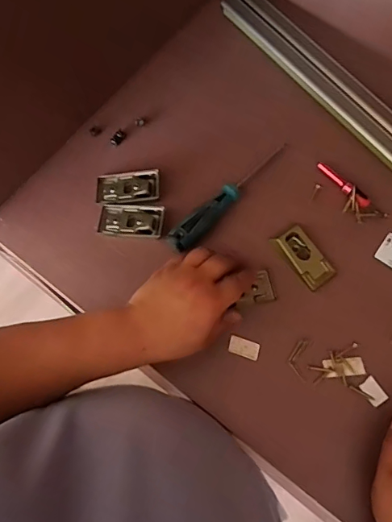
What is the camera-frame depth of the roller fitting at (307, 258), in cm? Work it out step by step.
Edge pixels: (285, 230), (325, 284)
Actual size across the line of sight: about 8.1 cm
Size in pixels = sqrt((325 - 285)^2 + (284 - 230)^2) = 67 px
Focal length: about 450 px
Distance = focal length * actual size / size in pixels = 450 * 8.1 / 67 = 54.4 cm
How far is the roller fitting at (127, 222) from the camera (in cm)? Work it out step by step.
Edge pixels: (99, 219), (163, 222)
Actual size across the line of sight: about 8.1 cm
Size in pixels = sqrt((163 - 99)^2 + (222 - 219)^2) = 64 px
Distance = focal length * actual size / size in pixels = 450 * 8.1 / 64 = 57.0 cm
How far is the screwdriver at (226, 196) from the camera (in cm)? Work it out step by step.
Edge pixels: (176, 252), (283, 146)
Actual size across the line of sight: about 18.7 cm
Size in pixels = sqrt((283 - 176)^2 + (252 - 146)^2) = 151 px
Distance = focal length * actual size / size in pixels = 450 * 18.7 / 151 = 55.7 cm
